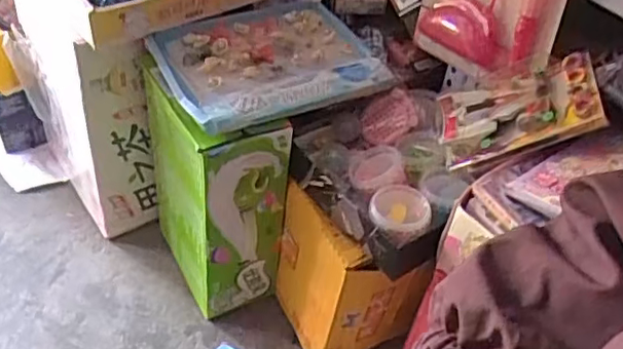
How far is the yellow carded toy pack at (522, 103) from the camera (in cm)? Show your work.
Edge pixels: (439, 137), (597, 86)
Real span ≈ 18.7 cm
Span in pixels = √((597 − 439)² + (137 − 86)²) = 166 px
Focal length ≈ 640 px
Depth = focal length × real span ÷ span in pixels = 640 × 18.7 ÷ 166 = 72.1 cm
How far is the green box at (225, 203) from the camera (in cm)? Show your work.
Edge pixels: (144, 56), (211, 318)
Real span ≈ 38.2 cm
Span in pixels = √((211 − 144)² + (318 − 56)²) = 270 px
Depth = focal length × real span ÷ span in pixels = 640 × 38.2 ÷ 270 = 90.5 cm
